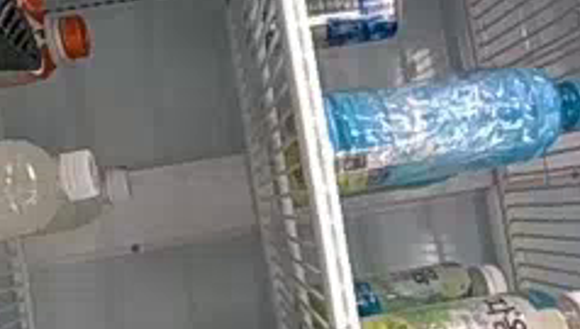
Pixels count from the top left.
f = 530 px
Input: What's the z-distance of the spot at pixel (x=532, y=240) from the camera? Give it in cm. Tell me briefly.
Output: Somewhere near 62.7 cm.
Input: What's the depth of the spot at pixel (x=318, y=132) in this frame? Give it in cm. Tell me briefly.
Output: Roughly 27.4 cm.
Input: For this image, determine the depth of the spot at pixel (x=483, y=218). Give it in cm. Tell me briefly.
Output: Looks like 65.6 cm.
Input: Distance of the spot at pixel (x=493, y=254) from the lens? Give it in cm. Tell me briefly.
Output: 65.4 cm or so.
Input: What depth does the camera see the spot at pixel (x=259, y=162) at? Give it in cm. Tell me briefly.
Output: 58.3 cm.
